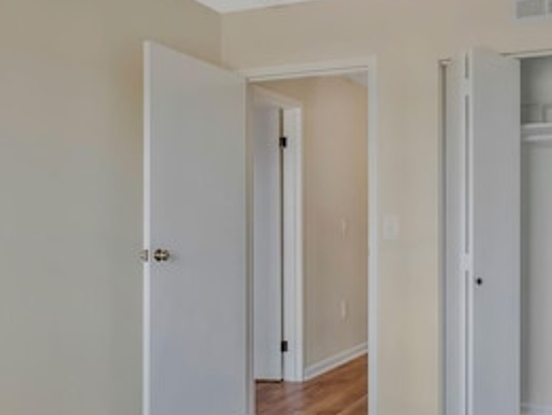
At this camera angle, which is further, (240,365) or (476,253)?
(240,365)

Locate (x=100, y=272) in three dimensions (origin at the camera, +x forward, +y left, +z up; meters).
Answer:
(3.11, 0.79, -0.30)

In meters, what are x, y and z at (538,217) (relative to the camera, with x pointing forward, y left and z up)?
(3.64, -1.56, -0.06)

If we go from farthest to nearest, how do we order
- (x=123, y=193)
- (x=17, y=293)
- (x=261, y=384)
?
(x=261, y=384)
(x=123, y=193)
(x=17, y=293)

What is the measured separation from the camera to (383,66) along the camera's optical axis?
3432mm

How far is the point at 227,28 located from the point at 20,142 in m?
1.60

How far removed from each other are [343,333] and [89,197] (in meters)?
2.80

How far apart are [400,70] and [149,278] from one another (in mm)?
1654

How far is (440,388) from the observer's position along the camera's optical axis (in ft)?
10.7

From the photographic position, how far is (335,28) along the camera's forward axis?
3.58 m

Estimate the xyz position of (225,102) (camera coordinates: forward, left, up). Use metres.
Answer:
(3.64, 0.26, 0.57)

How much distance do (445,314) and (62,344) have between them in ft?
5.95

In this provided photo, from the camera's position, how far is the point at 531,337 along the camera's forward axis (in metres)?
3.66

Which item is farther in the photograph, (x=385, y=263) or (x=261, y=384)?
(x=261, y=384)

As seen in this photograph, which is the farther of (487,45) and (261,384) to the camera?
(261,384)

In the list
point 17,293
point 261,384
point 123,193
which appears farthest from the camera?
point 261,384

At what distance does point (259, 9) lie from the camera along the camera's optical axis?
3813 millimetres

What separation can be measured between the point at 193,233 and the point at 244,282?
578mm

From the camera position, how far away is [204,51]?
3.82 metres

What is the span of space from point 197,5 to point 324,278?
2206 mm

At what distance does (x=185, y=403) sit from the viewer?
331 cm

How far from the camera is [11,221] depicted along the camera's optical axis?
271 centimetres

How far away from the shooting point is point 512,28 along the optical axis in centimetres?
312
